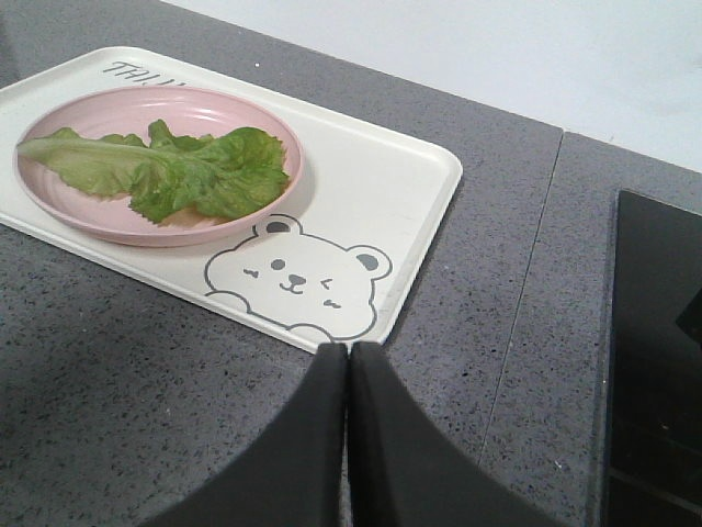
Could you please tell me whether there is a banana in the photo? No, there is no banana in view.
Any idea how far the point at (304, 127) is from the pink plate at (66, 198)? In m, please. 0.217
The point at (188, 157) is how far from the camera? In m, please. 0.395
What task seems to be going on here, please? Possibly handling lettuce on a plate.
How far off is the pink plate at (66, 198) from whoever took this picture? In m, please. 0.370
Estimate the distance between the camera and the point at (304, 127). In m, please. 0.507
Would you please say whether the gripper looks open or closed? It looks closed.
